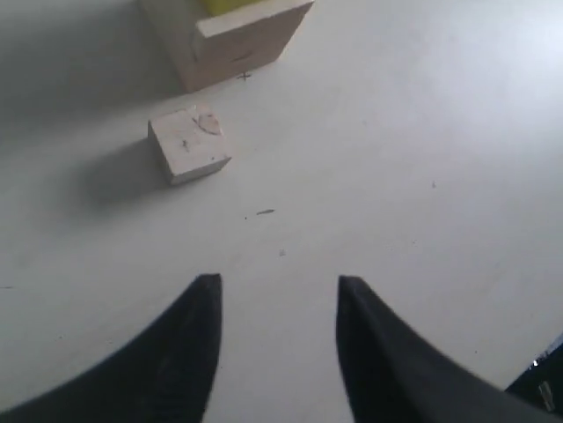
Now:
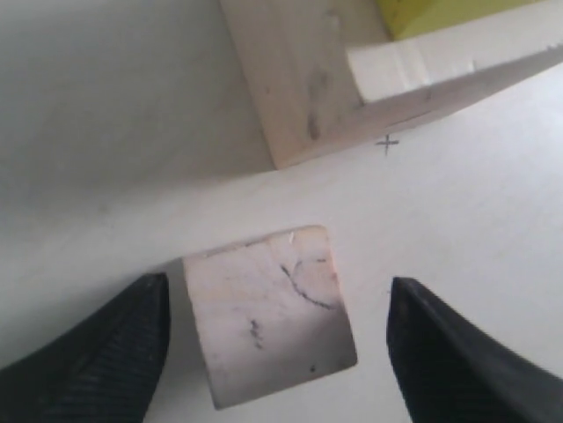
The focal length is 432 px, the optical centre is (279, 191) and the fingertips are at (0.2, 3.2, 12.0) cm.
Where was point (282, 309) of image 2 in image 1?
[195, 135]
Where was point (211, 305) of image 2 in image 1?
[164, 135]
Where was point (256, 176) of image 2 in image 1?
[178, 97]
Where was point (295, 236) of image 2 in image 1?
[196, 106]
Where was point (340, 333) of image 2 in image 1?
[222, 144]
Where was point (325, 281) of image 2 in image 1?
[213, 124]
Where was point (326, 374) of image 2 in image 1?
[221, 164]
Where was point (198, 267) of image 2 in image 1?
[156, 120]
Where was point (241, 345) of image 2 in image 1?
[180, 150]
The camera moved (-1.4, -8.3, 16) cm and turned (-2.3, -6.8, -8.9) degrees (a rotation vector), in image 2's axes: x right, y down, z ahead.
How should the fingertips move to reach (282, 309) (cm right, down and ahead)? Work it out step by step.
Same point in image 1: (195, 135)
Lens distortion: small
Corrected for the turn = (195, 135) rotated by (2.3, 6.8, 8.9) degrees = (258, 110)
Disparity in y = 110 - 309 = -199 px
Pixels from centre = 110 - 191 = -81 px
Depth = (focal length * move down - pixels from centre * move ahead) / disparity = (432 * (-8.3) - (-81) * 16) / (-199) = (-3585.6 - (-1296)) / (-199) = -2289.6 / (-199) = 11.5 cm
Right of the camera = (x - centre x) * depth / focal length = (282 - 279) * 11.5 / 432 = 0.1 cm
Down from the camera = (y - centre y) * depth / focal length = (309 - 191) * 11.5 / 432 = 3.1 cm
Offset = (right, down, depth) - fingertips = (0.1, 3.1, 11.5) - (0.2, 3.2, 12.0) = (-0.1, -0.1, -0.5) cm
Would the fingertips close on that exact spot? yes
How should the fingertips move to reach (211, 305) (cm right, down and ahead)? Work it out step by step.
Same point in image 1: (164, 135)
Lens distortion: small
Corrected for the turn = (164, 135) rotated by (2.3, 6.8, 8.9) degrees = (228, 106)
Disparity in y = 106 - 305 = -199 px
Pixels from centre = 106 - 191 = -85 px
Depth = (focal length * move down - pixels from centre * move ahead) / disparity = (432 * (-8.3) - (-85) * 16) / (-199) = (-3585.6 - (-1360)) / (-199) = -2225.6 / (-199) = 11.2 cm
Right of the camera = (x - centre x) * depth / focal length = (211 - 279) * 11.2 / 432 = -1.8 cm
Down from the camera = (y - centre y) * depth / focal length = (305 - 191) * 11.2 / 432 = 3.0 cm
Offset = (right, down, depth) - fingertips = (-1.8, 3.0, 11.2) - (0.2, 3.2, 12.0) = (-2.0, -0.2, -0.8) cm
Would the fingertips close on that exact spot? yes
